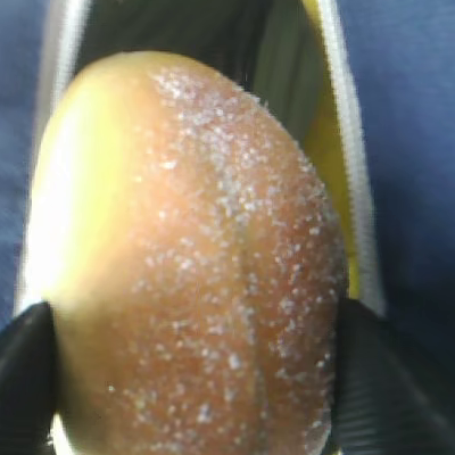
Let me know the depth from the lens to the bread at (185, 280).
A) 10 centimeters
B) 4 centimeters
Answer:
A)
